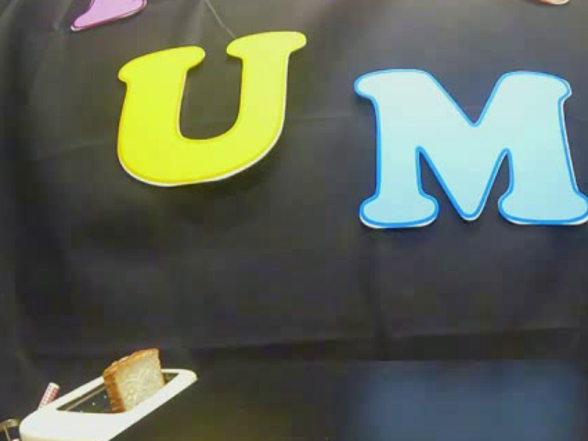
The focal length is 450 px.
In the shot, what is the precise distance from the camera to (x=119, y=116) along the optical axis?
28.59 inches

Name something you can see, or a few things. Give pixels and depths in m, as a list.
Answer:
- black metal toaster oven (411,437): 0.179 m

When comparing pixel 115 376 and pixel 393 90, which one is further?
pixel 393 90

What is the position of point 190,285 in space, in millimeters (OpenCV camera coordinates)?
(-150, 100, 638)

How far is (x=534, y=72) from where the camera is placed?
2.148ft

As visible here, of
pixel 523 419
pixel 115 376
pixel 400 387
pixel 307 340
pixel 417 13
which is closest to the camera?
pixel 523 419

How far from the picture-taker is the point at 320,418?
215 mm

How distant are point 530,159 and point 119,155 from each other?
2.062ft

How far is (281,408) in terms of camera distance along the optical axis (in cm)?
23.3

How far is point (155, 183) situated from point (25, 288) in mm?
304

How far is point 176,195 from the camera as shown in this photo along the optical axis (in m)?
0.672

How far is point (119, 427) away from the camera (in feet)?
0.931

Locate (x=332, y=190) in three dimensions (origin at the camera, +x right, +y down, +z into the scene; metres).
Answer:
(0.053, -0.050, 0.641)

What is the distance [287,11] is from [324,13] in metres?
0.067

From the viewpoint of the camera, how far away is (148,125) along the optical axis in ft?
2.322

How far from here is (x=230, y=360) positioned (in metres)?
0.608

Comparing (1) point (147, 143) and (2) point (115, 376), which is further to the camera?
(1) point (147, 143)

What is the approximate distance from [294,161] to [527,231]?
35.3cm
